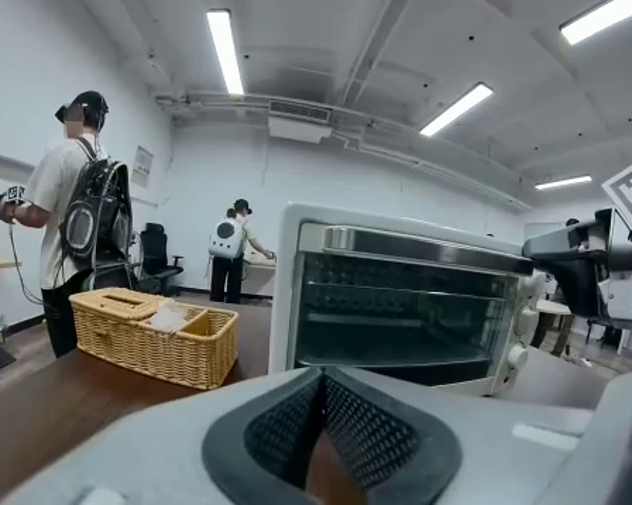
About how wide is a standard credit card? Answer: A standard credit card is about 8.6 centimetres wide along its long side.
Is the distance from the camera to point <272, 129> smaller than the distance from the camera to the metal handle at <421, 243>? Answer: no
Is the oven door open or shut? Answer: Shut
Q: distance between the metal handle at <421, 243> and point <487, 162>? Answer in feet. Digits only. Answer: 17.4
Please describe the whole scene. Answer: A white countertop oven and a woven basket sit on a dark brown table in a white-walled room with long ceiling lights. Two people wearing caps and backpacks stand with their backs mostly to the camera, and a dark office chair is near the far wall. Part of the gripper shows at the bottom of the view.
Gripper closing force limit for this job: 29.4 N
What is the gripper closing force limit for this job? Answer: 29.4 N
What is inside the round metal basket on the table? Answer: The basket is rectangular and wicker; it holds something whitish.
What's the depth of point <466, 129> in this frame? Answer in feet. Digits only. Answer: 10.0
